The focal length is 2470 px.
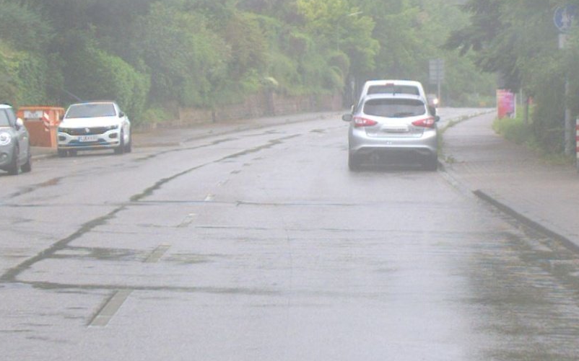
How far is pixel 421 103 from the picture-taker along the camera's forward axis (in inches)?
1912

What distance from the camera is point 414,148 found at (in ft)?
159

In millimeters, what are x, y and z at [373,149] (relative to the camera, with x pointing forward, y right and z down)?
(48512, 1649, -597)

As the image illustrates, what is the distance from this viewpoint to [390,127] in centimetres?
4850

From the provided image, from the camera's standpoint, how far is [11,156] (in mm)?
48239

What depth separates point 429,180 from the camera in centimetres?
4837

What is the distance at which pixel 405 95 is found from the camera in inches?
1919

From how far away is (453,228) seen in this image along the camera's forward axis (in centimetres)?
4868

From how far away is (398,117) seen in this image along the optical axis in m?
48.6

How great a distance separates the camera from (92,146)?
67273 mm
